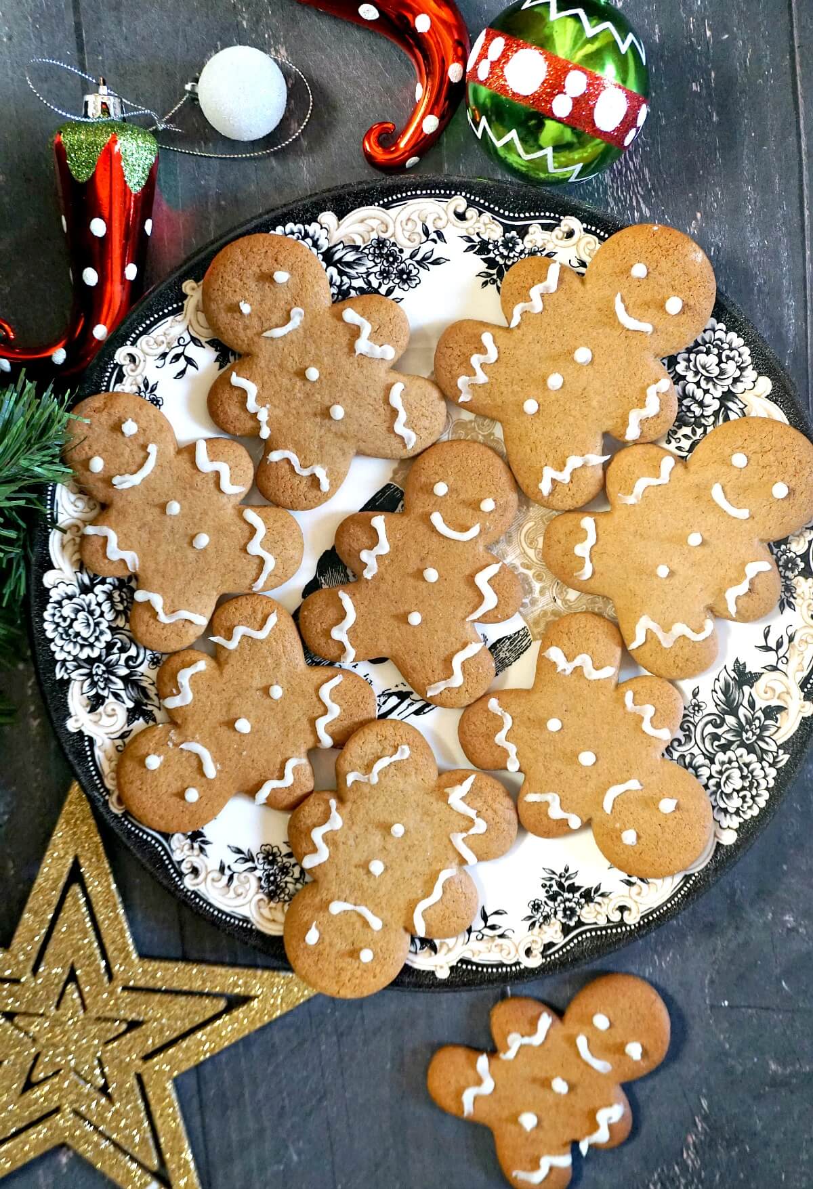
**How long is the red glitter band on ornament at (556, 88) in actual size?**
60 millimeters

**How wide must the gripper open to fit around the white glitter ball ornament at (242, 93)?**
33 millimeters

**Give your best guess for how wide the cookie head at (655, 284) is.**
45 millimeters

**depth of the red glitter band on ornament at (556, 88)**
420 millimeters

